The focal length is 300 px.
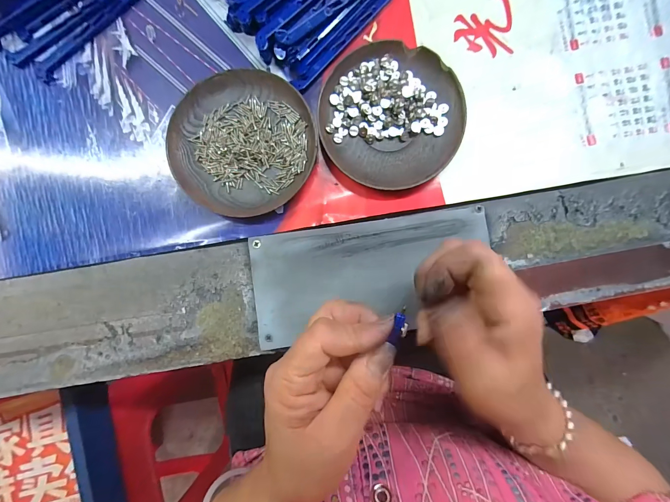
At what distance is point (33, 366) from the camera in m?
0.26

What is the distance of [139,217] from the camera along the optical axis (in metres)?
0.26

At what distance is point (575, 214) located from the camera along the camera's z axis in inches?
9.99

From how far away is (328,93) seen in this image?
9.50 inches

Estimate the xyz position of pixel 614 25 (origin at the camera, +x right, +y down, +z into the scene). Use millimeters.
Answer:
(233, -188, 251)

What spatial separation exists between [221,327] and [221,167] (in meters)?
0.14

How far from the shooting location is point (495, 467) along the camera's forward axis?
0.22 m

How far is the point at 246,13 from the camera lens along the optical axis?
0.23 m

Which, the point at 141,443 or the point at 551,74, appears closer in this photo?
the point at 551,74

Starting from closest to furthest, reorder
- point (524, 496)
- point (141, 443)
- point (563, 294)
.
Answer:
point (524, 496), point (563, 294), point (141, 443)

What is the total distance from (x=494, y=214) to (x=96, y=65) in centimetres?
36.4

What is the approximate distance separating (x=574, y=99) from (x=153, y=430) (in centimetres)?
121.3

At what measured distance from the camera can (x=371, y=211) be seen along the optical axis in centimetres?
25.0

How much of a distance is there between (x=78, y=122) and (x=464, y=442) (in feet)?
1.37

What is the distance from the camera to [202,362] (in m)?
0.26

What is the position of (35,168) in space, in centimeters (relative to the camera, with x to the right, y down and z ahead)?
(-25.6, -7.0, 25.7)

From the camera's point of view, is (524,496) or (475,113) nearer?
(524,496)

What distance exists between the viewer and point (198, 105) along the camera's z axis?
0.25 meters

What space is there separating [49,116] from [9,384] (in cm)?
23.2

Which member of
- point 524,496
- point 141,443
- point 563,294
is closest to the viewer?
point 524,496

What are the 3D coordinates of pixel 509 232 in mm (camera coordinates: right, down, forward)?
(147, -16, 254)

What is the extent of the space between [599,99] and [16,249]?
1.662 feet
